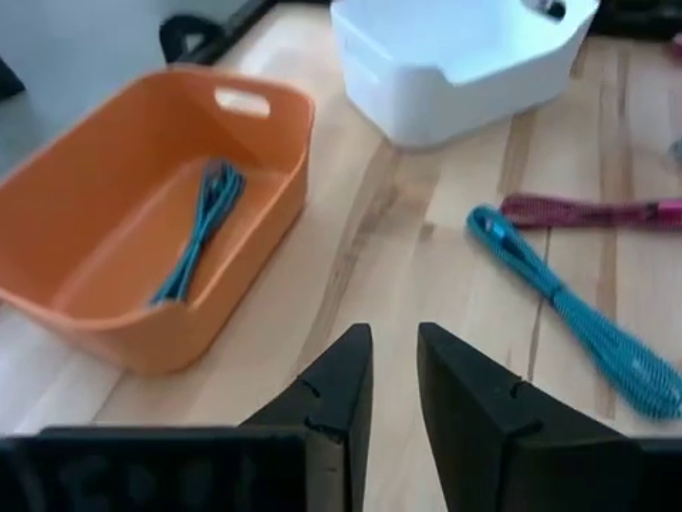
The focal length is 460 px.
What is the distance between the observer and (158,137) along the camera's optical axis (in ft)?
1.130

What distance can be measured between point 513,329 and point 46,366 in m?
0.284

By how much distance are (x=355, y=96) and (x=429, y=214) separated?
0.148m

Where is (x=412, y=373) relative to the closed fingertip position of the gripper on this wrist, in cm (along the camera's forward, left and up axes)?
(15.2, -2.9, -4.7)

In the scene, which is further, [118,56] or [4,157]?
[118,56]

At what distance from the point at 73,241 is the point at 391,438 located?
9.32 inches

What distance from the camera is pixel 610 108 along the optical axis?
1.333 feet

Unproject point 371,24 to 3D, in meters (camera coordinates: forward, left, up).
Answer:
(0.415, -0.028, 0.208)

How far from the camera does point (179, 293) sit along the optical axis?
0.291 m

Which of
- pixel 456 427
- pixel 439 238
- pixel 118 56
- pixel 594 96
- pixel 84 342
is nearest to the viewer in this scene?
pixel 456 427

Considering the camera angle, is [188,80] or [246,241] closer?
[246,241]

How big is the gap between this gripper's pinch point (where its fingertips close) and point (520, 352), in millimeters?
184

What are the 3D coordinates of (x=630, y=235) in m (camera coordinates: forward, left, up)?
(0.314, -0.201, 0.014)

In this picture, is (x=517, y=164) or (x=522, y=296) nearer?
(x=522, y=296)

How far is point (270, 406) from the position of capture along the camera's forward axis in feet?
0.222

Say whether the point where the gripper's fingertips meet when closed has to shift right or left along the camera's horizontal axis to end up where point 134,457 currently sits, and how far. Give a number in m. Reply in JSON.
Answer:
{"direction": "left", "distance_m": 0.028}

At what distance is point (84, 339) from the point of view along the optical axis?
233mm

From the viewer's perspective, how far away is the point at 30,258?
0.281 metres

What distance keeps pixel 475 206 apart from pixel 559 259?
0.070 metres

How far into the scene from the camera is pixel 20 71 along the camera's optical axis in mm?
2275

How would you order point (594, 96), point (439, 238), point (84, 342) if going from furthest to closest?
1. point (594, 96)
2. point (439, 238)
3. point (84, 342)

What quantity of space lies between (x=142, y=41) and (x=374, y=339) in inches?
103.88

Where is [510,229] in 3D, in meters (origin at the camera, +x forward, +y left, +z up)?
(0.307, -0.114, 0.018)

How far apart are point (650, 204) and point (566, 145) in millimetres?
90

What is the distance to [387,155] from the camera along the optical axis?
38.5 cm

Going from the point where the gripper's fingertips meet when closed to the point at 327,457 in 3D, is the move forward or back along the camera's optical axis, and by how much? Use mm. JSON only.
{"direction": "back", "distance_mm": 60}

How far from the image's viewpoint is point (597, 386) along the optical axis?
9.78 inches
